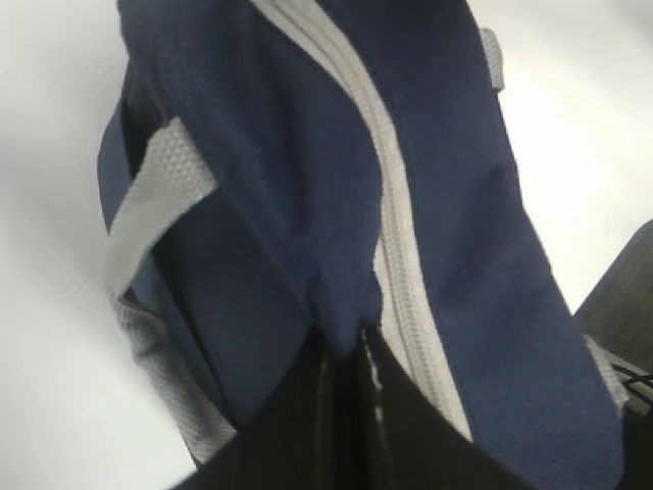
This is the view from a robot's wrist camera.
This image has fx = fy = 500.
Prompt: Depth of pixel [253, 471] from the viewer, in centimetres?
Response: 6.4cm or so.

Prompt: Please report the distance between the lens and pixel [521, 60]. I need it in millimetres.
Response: Estimated at 424mm.

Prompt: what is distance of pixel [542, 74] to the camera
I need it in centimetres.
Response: Its depth is about 42.7cm.

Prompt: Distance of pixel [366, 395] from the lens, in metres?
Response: 0.086m, roughly.

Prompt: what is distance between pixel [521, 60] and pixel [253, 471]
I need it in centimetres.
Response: About 43.4cm.

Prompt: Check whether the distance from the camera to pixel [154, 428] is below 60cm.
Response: yes

